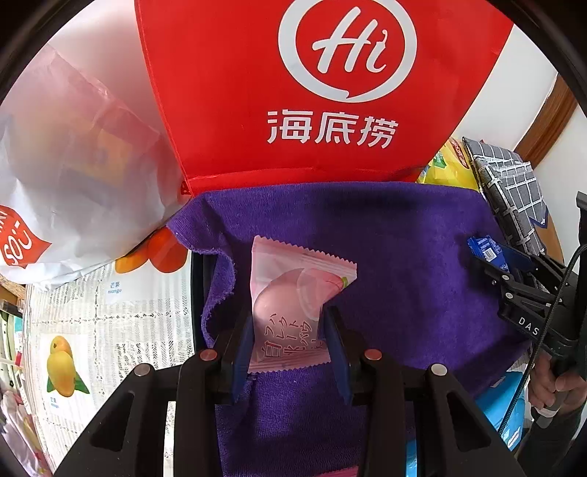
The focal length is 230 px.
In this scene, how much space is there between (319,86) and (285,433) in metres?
0.226

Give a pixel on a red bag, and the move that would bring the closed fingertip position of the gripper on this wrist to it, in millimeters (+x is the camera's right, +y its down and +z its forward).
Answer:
(294, 92), offset (3, -131, -23)

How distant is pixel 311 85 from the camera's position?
0.343ft

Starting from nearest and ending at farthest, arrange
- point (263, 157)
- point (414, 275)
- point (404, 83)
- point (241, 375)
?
point (241, 375) < point (404, 83) < point (263, 157) < point (414, 275)

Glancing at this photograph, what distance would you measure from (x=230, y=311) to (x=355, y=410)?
116mm

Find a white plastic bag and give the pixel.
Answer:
(73, 165)

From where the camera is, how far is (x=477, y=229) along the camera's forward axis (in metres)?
0.205

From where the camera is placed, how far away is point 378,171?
0.177 meters

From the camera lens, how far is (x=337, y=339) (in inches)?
3.30

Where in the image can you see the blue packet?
(488,250)

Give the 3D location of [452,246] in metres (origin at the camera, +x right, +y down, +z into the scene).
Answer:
(0.177, -0.010, 0.199)

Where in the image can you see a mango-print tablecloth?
[92,323]

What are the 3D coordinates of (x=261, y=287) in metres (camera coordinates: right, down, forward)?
(-0.013, 0.016, 0.108)

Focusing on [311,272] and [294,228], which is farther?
[294,228]

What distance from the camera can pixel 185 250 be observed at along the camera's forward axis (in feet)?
0.601

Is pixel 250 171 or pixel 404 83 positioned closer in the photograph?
pixel 404 83

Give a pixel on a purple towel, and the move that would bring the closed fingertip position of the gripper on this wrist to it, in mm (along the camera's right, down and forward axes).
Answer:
(404, 250), offset (108, -40, 63)

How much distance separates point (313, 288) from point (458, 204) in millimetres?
229

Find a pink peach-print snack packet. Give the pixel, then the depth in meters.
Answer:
(294, 290), 0.106 meters

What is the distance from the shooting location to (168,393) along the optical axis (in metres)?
0.061

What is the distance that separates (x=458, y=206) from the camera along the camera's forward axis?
8.25 inches

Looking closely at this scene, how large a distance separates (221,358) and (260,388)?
0.084 meters

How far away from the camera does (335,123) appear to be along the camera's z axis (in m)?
0.131
